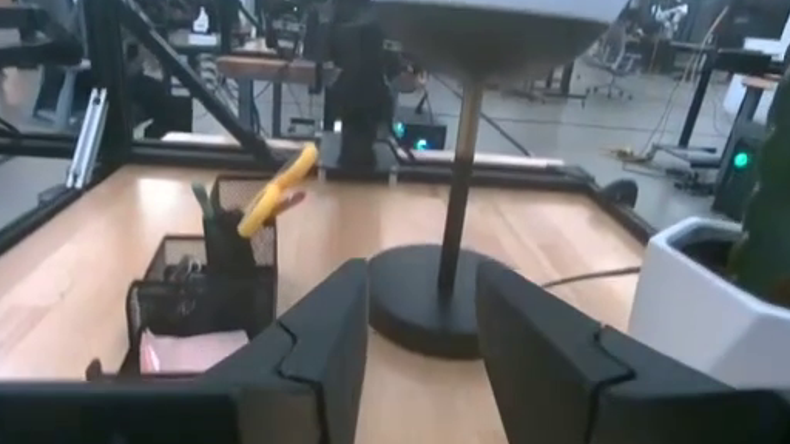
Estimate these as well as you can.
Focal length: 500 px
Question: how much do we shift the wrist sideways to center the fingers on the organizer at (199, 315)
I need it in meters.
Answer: Left by 0.138 m.

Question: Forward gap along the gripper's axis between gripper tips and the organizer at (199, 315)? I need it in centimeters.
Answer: 21.3 cm.

